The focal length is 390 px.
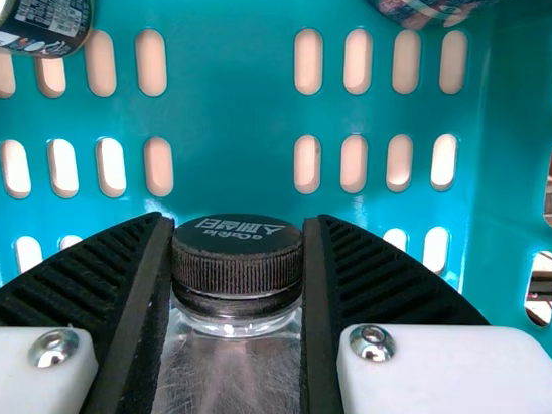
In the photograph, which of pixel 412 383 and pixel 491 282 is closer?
pixel 412 383

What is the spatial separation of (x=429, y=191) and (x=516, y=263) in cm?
3.8

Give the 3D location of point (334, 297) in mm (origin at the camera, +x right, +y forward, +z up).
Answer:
(13, 89, -20)

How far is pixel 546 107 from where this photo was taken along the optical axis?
12.0 centimetres

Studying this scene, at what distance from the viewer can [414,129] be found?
147 millimetres

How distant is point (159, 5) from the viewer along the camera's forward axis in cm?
12.9

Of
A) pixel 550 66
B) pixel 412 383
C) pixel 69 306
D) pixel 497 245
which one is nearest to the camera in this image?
pixel 412 383

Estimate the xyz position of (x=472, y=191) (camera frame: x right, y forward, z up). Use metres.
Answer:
(0.077, 0.155, 0.006)

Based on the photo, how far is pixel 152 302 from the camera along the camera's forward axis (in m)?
0.09

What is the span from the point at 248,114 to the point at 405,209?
0.235 ft

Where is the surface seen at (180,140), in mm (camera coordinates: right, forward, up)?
(-35, 142, 24)

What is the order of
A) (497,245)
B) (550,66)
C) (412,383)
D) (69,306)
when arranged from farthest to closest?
(497,245) > (550,66) > (69,306) > (412,383)

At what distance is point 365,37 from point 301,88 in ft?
0.09

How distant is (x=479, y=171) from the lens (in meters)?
0.15

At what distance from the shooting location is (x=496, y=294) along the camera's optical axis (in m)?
0.15

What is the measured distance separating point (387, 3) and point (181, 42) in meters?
0.07

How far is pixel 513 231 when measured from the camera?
0.14 m

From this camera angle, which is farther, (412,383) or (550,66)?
(550,66)

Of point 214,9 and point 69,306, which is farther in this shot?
point 214,9

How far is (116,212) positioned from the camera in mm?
148

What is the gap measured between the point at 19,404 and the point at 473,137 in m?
0.15

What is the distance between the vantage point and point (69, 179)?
14.3cm

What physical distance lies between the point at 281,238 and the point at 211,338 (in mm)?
33
